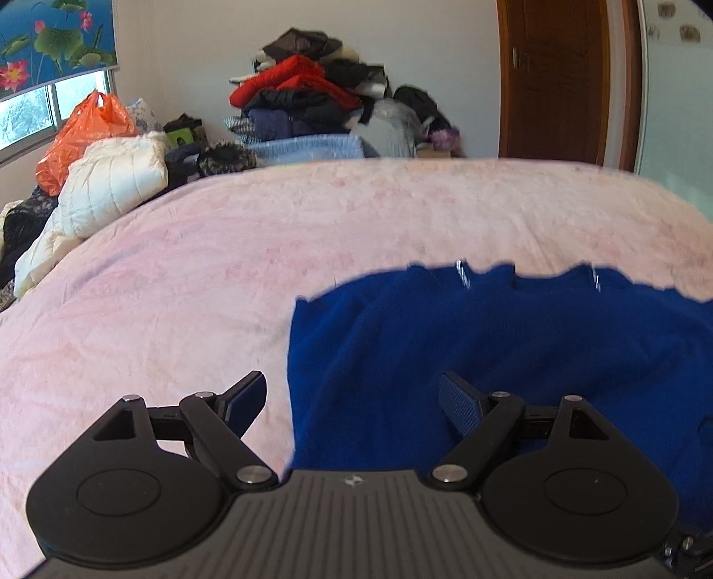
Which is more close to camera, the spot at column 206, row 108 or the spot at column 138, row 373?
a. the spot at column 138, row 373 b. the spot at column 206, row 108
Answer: a
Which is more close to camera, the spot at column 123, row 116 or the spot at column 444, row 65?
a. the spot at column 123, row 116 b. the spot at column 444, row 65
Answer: a
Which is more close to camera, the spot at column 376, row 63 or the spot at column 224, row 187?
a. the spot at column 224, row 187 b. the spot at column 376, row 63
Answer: a
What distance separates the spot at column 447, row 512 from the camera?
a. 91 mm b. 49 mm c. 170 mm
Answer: b
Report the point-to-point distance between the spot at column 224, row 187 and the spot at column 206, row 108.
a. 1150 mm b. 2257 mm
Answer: b
